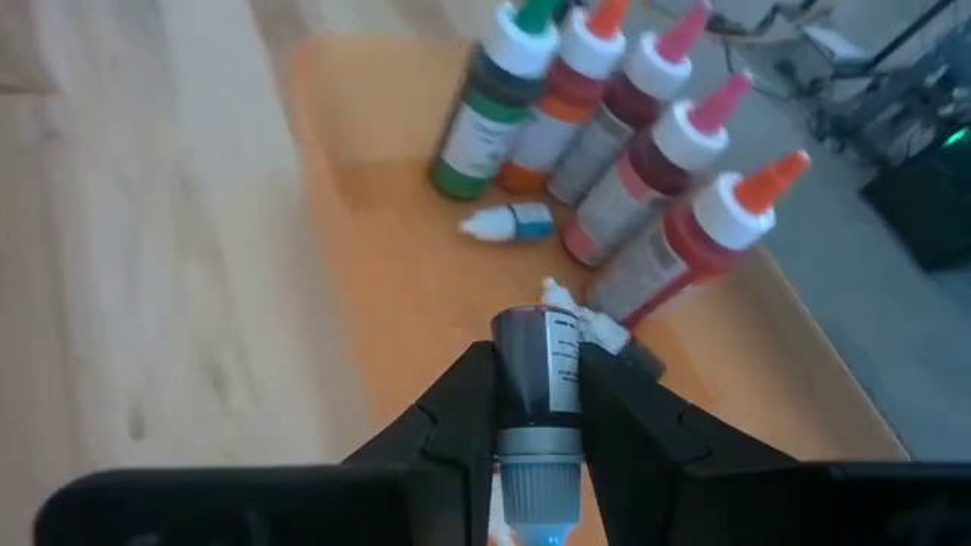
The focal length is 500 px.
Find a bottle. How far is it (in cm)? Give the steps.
Pixel: (689, 247)
Endpoints: (610, 314), (801, 151)
Span in the image = sqrt((801 - 610)^2 + (314 - 151)^2) = 251 px
Real span: about 10.7 cm
Depth = focal length * real span / span in the image = 500 * 10.7 / 251 = 21.3 cm
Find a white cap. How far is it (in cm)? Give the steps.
Pixel: (521, 52)
Endpoints: (493, 29), (553, 58)
Span in the image = sqrt((553 - 493)^2 + (58 - 29)^2) = 67 px
Real span: about 2.6 cm
Depth = focal length * real span / span in the image = 500 * 2.6 / 67 = 19.4 cm
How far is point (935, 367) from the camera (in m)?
1.727
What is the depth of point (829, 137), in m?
2.346
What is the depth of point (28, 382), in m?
0.163
